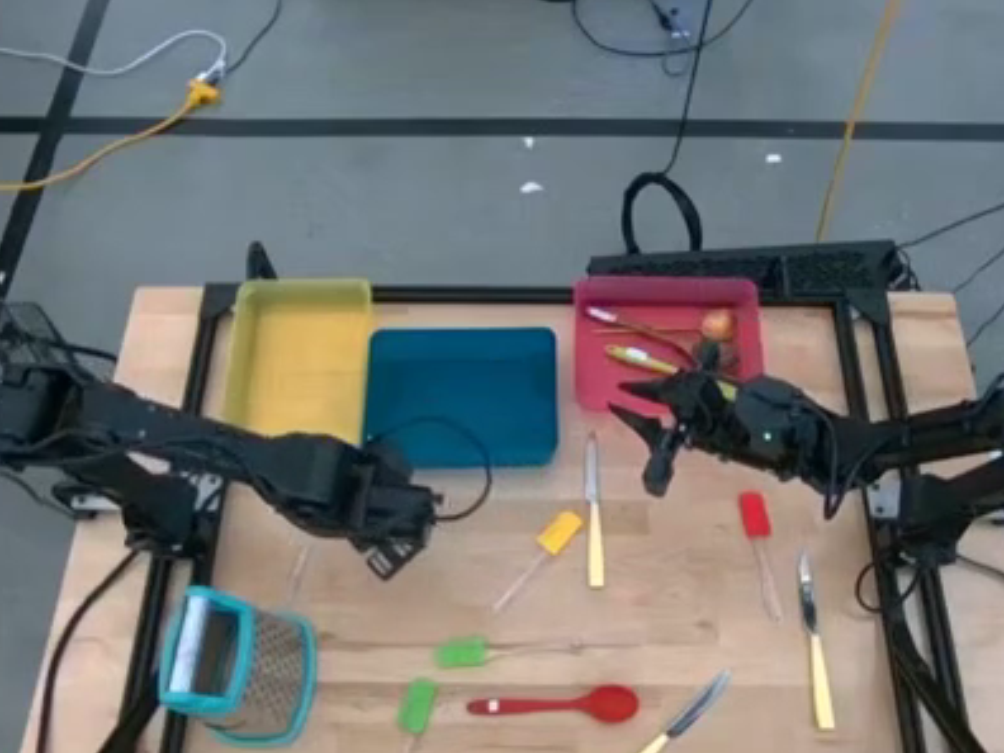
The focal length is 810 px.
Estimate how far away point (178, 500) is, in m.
0.90
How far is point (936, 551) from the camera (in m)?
0.91
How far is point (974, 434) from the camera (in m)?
0.72
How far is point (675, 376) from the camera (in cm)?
90.6
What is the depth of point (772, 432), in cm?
79.0
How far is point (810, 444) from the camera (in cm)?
82.6
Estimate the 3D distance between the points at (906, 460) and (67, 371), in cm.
77.3
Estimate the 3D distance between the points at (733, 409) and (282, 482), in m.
0.47
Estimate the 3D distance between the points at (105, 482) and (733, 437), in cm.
64.2
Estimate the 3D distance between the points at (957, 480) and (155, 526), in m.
0.87
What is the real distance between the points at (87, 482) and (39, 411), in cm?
13.8
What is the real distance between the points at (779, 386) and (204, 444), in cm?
54.0
